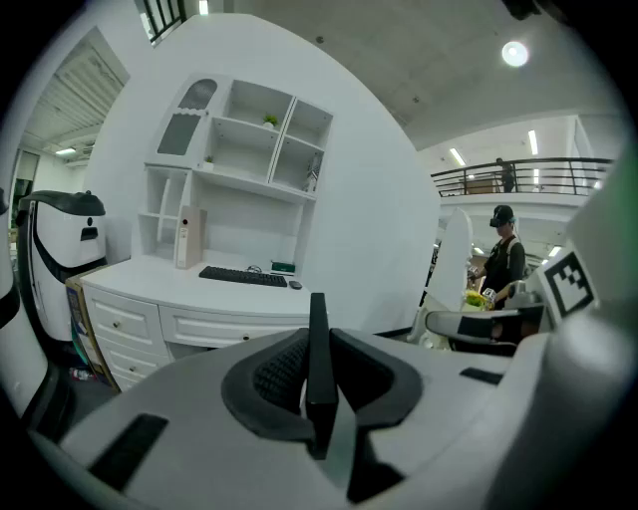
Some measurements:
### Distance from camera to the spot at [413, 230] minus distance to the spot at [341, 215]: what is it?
15.7 inches

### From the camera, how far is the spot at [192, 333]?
14.7 inches

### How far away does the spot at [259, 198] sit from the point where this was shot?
38.5 inches

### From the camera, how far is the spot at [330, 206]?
46.4 inches

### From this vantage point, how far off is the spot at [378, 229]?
55.0 inches

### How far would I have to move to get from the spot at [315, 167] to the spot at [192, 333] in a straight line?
39.4 inches

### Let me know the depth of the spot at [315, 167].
33.3 inches

